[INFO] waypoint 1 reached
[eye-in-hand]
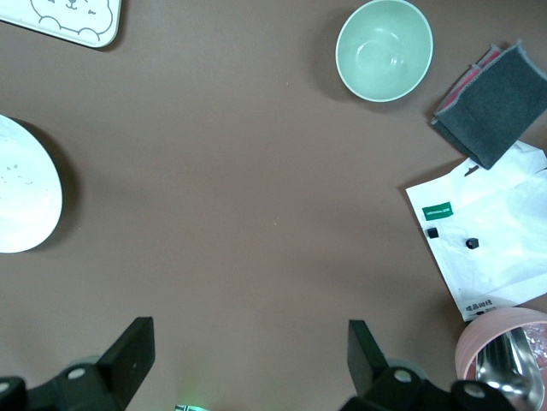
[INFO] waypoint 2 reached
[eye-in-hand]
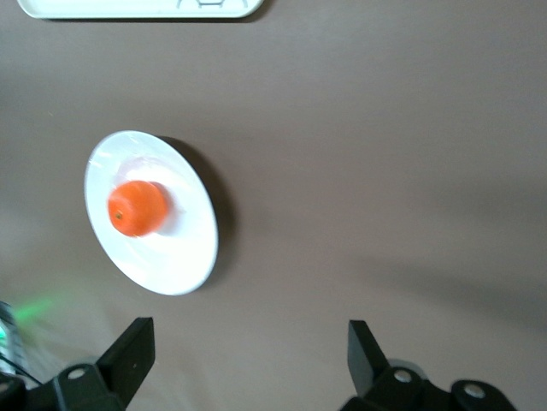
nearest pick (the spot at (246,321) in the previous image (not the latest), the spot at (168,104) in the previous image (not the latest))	The spot at (168,104) in the previous image (not the latest)
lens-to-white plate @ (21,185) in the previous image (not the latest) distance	21 in
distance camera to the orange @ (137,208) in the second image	16 in
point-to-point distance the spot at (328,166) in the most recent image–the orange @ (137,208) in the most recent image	9 in
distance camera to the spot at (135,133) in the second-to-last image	20 in
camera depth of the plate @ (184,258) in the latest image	18 in
